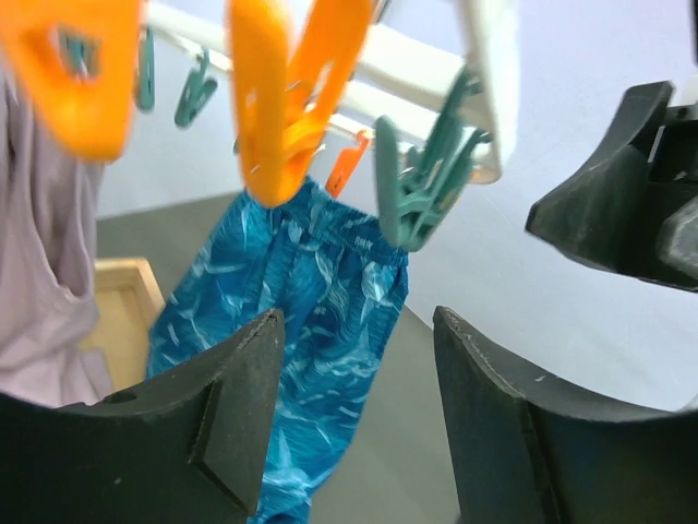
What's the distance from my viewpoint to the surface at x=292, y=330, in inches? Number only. 16.2
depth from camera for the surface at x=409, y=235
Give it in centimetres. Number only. 17.3
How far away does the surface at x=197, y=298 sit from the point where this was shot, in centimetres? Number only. 43.8
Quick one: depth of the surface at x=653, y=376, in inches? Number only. 28.5
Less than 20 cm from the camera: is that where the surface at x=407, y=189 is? yes
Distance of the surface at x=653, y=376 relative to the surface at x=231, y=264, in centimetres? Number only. 73.1
